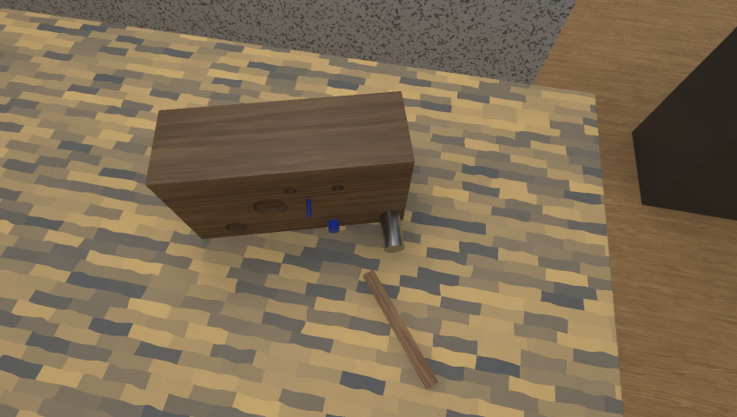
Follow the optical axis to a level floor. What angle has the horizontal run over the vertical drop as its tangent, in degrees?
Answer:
27
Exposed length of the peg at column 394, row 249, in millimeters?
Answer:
38
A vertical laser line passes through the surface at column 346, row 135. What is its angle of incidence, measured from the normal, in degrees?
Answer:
0
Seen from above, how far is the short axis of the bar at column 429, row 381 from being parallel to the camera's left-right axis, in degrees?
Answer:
29
